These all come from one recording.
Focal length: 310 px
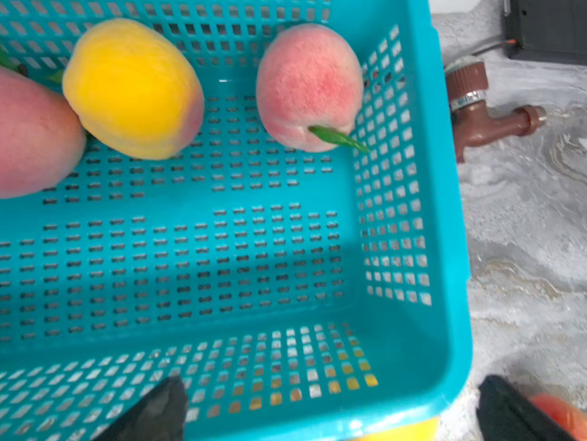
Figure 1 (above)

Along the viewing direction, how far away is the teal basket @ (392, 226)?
206 millimetres.

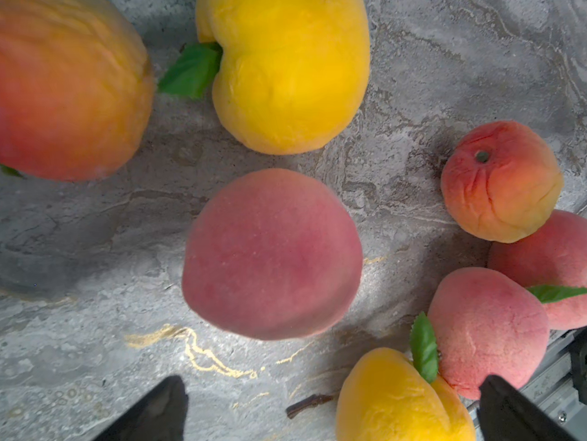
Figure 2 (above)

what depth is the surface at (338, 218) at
129 millimetres.

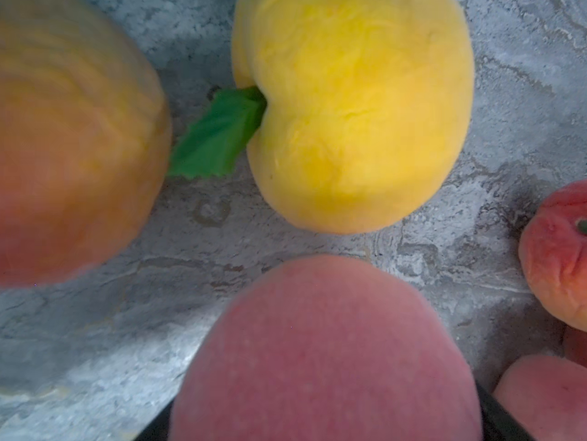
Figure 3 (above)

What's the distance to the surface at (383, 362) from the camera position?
64 millimetres.

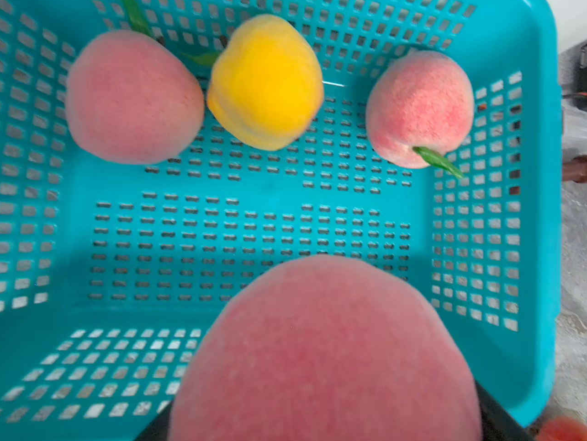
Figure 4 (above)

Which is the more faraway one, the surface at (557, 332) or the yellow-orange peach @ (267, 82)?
The surface at (557, 332).

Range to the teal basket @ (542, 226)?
171 millimetres.

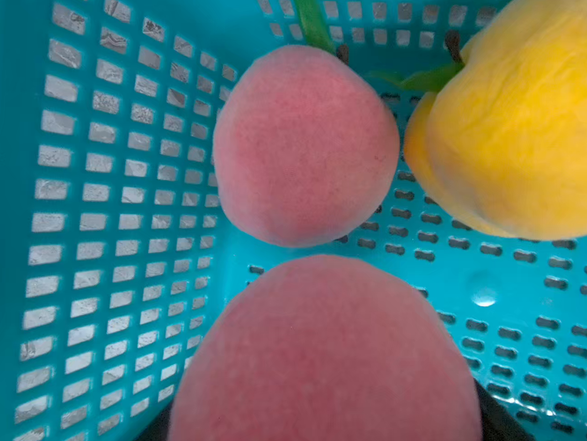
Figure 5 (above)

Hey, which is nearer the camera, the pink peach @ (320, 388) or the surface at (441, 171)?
The pink peach @ (320, 388).

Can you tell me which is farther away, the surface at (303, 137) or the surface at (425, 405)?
The surface at (303, 137).

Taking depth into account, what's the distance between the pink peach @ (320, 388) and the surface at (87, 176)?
112 millimetres.

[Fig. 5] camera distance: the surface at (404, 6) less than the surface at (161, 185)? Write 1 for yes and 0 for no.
1

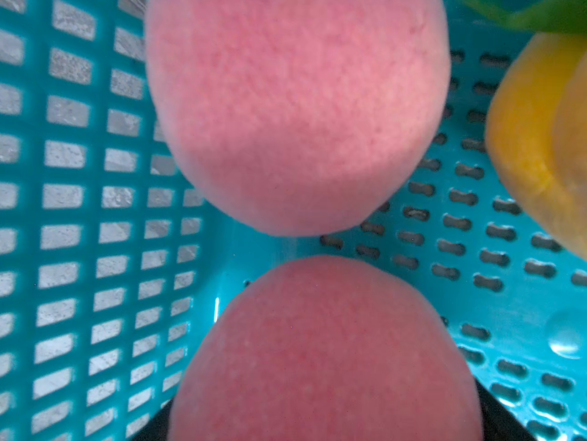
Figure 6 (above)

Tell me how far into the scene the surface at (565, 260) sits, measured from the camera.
94 millimetres.

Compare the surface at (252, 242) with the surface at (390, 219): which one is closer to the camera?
The surface at (390, 219).

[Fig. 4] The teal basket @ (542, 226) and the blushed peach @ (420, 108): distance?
103 millimetres.

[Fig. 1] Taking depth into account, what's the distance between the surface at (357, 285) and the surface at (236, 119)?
165 millimetres.

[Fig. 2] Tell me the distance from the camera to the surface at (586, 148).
262 millimetres.

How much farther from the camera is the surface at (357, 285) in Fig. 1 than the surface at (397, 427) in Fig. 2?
101 millimetres.

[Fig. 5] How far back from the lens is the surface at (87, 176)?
124 millimetres.

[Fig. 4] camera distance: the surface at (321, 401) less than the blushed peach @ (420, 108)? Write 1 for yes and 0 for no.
1

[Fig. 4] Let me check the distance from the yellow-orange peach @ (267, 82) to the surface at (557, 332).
357 millimetres.

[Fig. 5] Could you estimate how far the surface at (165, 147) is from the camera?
147 millimetres.

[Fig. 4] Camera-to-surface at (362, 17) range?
206 millimetres.

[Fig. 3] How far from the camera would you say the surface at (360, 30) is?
64 millimetres.

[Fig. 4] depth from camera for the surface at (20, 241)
213 millimetres.

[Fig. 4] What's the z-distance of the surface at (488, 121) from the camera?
211 millimetres.

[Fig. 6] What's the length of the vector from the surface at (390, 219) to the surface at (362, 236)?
13 millimetres.

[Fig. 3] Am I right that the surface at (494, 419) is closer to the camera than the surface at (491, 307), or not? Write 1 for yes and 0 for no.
1

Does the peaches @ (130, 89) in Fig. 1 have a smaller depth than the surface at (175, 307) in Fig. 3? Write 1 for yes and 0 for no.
0

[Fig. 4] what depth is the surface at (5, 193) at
203 millimetres.

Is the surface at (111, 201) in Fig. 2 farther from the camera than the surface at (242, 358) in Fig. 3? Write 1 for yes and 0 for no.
1

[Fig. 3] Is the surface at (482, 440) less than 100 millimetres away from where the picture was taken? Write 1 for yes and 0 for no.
1

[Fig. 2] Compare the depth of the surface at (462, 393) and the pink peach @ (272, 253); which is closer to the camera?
The pink peach @ (272, 253).

